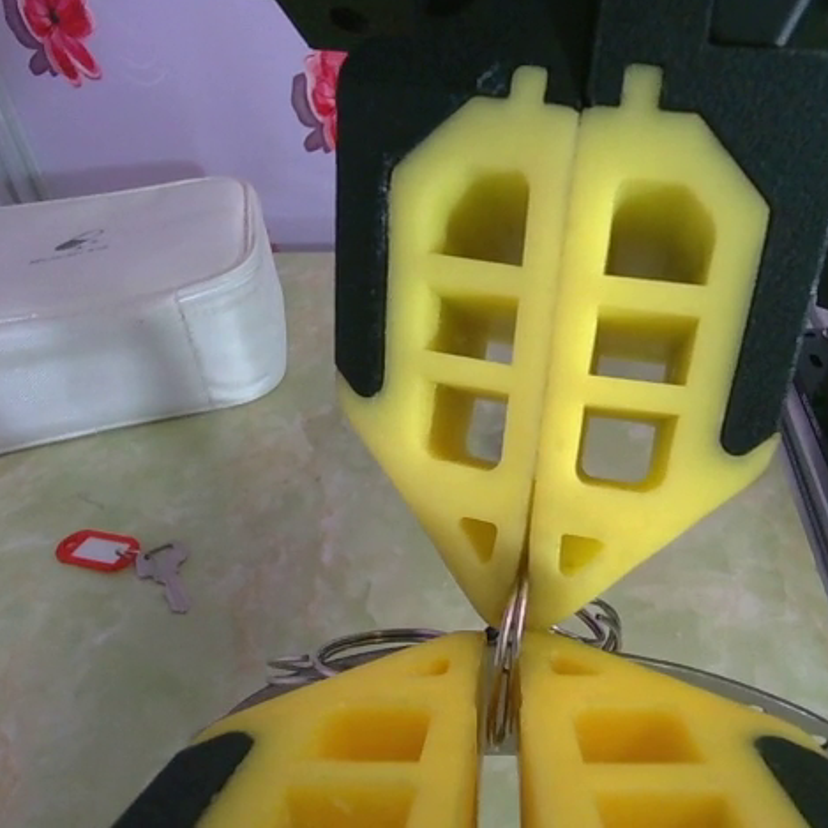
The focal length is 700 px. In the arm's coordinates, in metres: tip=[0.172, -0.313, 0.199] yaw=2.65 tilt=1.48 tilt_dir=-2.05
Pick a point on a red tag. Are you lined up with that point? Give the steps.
Red tag: at (92, 549)
Going straight down, the gripper lands at: (498, 620)
Gap right in the image ≈ -0.234 m
Gap up in the image ≈ 0.194 m
Image right, in the arm's axes = (cos(yaw), sin(yaw)) = (cos(2.65), sin(2.65)) = (-0.882, 0.472)
Image up, in the arm's axes = (-sin(yaw), cos(yaw)) = (-0.472, -0.882)
Move = gap right × image right + gap up × image up = -0.234 × (-0.882, 0.472) + 0.194 × (-0.472, -0.882) = (0.115, -0.282) m
Goal = tip + move = (0.172, -0.313) + (0.115, -0.282) = (0.287, -0.595) m
Length of the move = √(0.115² + (-0.282)²) = 0.305 m
Lined up (within 0.02 m)? 0.305 ≥ 0.02, so no
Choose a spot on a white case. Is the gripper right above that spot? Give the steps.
White case: at (89, 315)
Going straight down, the gripper lands at: (498, 620)
Gap right in the image ≈ -0.259 m
Gap up in the image ≈ 0.307 m
Image right, in the arm's axes = (cos(yaw), sin(yaw)) = (cos(2.65), sin(2.65)) = (-0.882, 0.472)
Image up, in the arm's axes = (-sin(yaw), cos(yaw)) = (-0.472, -0.882)
Move = gap right × image right + gap up × image up = -0.259 × (-0.882, 0.472) + 0.307 × (-0.472, -0.882) = (0.084, -0.393) m
Goal = tip + move = (0.172, -0.313) + (0.084, -0.393) = (0.256, -0.706) m
Length of the move = √(0.084² + (-0.393)²) = 0.402 m
Lined up (within 0.02 m)? 0.402 ≥ 0.02, so no
